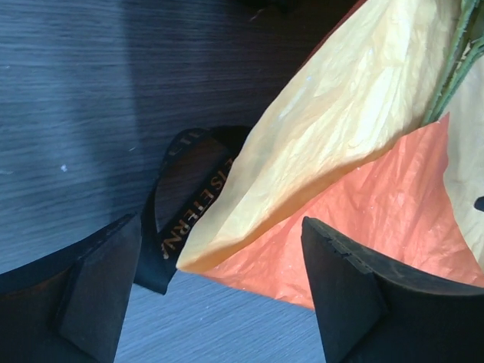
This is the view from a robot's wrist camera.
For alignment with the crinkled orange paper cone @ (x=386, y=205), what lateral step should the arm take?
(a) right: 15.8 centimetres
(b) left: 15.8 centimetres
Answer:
a
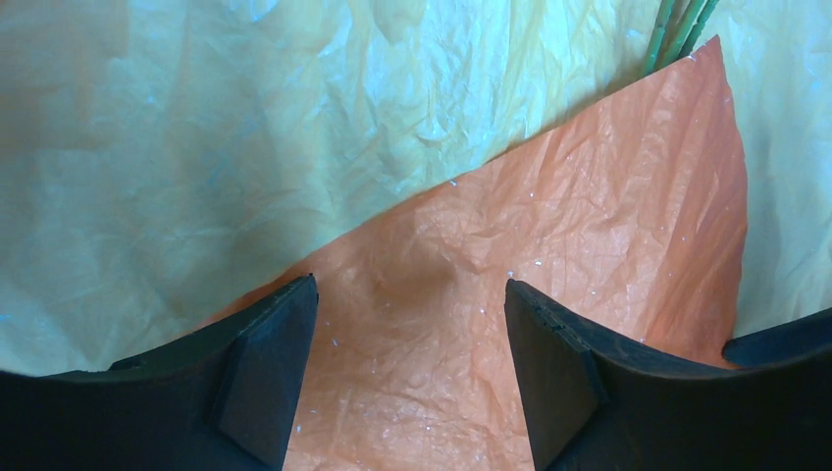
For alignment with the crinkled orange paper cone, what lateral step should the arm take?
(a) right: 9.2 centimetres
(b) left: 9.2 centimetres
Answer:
a
